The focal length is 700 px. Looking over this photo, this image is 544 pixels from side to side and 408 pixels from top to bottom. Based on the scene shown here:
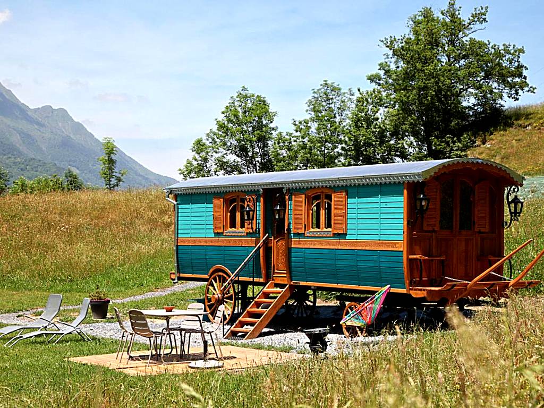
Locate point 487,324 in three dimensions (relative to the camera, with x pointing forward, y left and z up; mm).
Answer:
(7715, -2380, -1332)

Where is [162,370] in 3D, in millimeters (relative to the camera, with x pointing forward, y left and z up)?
(10258, 1608, -2441)

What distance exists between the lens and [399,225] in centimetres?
1295

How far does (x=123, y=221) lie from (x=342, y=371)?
87.5 feet

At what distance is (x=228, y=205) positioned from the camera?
16.6 meters

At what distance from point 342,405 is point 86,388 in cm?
253

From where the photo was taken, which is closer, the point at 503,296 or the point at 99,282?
the point at 503,296

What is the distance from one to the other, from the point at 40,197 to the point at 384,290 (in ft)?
84.8

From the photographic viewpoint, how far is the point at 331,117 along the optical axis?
148ft

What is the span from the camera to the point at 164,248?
2820cm

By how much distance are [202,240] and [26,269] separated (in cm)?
1090

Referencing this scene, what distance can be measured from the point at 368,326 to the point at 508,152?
30.4 m

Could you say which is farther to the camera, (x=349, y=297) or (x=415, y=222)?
(x=349, y=297)

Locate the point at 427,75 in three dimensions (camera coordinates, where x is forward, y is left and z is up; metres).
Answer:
(44.59, -9.93, 8.21)

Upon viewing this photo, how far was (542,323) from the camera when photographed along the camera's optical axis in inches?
251

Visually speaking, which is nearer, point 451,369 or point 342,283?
point 451,369

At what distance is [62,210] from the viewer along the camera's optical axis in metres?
32.4

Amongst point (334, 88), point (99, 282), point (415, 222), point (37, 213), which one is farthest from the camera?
point (334, 88)

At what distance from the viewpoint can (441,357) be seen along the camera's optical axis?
653cm

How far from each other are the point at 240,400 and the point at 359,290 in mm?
7487

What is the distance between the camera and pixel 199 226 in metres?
17.3

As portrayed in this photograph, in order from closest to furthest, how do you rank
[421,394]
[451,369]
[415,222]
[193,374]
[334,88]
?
[421,394] < [451,369] < [193,374] < [415,222] < [334,88]

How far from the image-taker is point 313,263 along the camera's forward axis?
1459 cm
